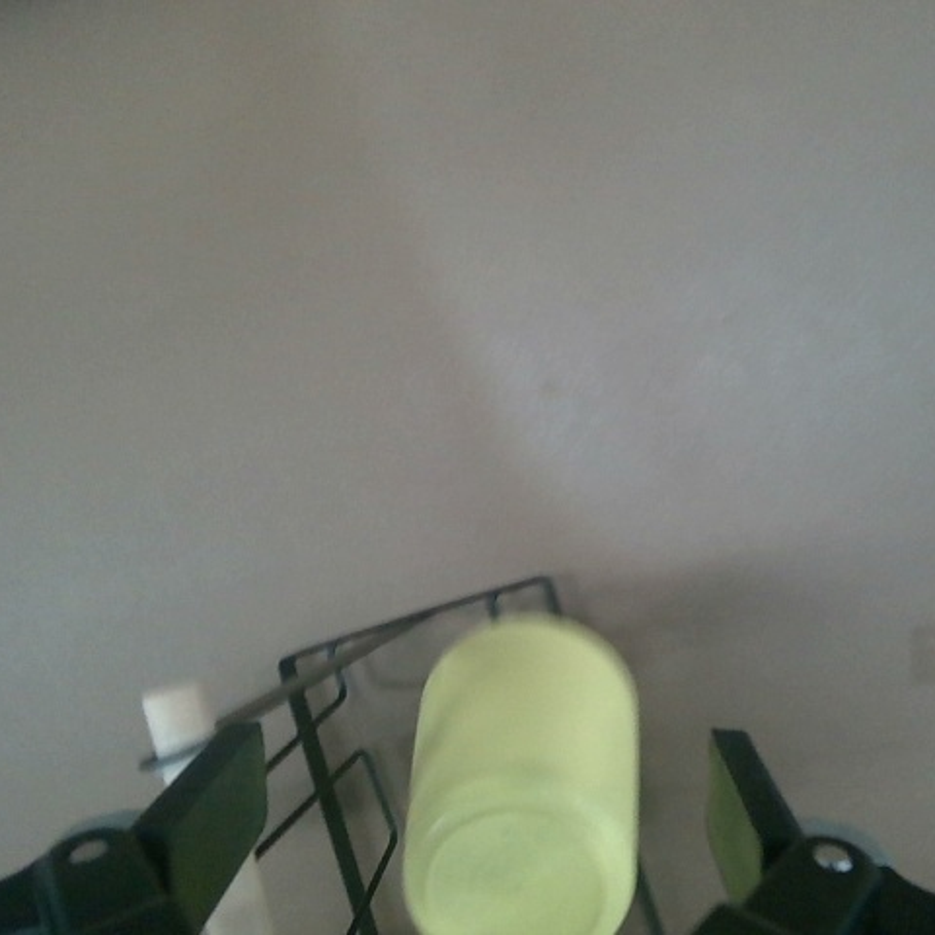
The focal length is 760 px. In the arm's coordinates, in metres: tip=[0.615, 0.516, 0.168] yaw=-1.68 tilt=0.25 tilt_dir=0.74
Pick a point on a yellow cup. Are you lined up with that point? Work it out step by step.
Yellow cup: at (524, 770)
Spot straight below the gripper: (503, 731)
Error right in the picture ≈ 0.007 m
Error up in the picture ≈ -0.006 m
Picture right, in the arm's axes = (cos(yaw), sin(yaw)) = (cos(-1.68), sin(-1.68)) = (-0.109, -0.994)
Picture up, in the arm's axes = (-sin(yaw), cos(yaw)) = (0.994, -0.109)
Move = error right × picture right + error up × picture up = 0.007 × (-0.109, -0.994) + (-0.006) × (0.994, -0.109) = (-0.007, -0.006) m
Target = tip + move = (0.615, 0.516) + (-0.007, -0.006) = (0.608, 0.510) m
Length of the move = √((-0.007)² + (-0.006)²) = 0.009 m
Lined up (within 0.02 m)? 0.009 < 0.02, so yes
